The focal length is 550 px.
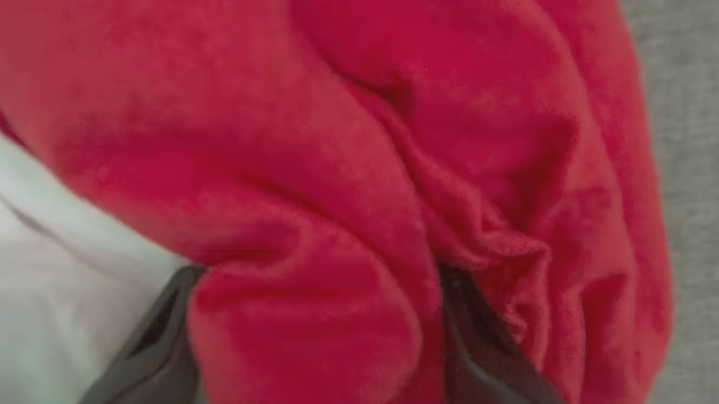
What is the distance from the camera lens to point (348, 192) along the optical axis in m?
0.085

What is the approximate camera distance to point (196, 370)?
0.272ft

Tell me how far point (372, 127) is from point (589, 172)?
33 mm

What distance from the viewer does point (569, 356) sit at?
95 millimetres

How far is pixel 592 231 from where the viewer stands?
89mm

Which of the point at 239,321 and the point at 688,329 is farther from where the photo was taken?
the point at 688,329

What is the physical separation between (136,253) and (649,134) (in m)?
0.087

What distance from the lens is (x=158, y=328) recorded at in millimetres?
84

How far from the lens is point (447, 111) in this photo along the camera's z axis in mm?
85

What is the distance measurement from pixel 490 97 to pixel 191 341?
0.058m

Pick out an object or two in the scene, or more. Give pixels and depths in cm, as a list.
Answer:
- garment (276, 83): 8.0 cm

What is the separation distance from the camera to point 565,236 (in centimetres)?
8.9

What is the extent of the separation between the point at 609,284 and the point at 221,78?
69mm

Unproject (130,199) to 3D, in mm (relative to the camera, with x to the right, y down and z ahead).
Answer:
(-35, 0, 81)

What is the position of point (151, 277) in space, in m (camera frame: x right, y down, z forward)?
(-0.038, 0.014, 0.097)

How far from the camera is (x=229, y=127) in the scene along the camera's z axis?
3.17 inches
